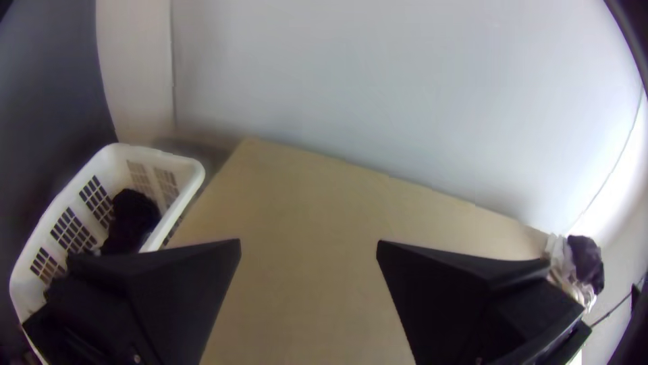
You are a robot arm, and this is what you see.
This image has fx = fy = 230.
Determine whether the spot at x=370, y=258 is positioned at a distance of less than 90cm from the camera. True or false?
true

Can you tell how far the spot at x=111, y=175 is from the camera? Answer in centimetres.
49.9

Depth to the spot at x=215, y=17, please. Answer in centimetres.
47.1

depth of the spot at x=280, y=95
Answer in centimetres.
59.5

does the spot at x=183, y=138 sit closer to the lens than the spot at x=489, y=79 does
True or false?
false

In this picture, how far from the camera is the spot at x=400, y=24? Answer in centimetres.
39.6

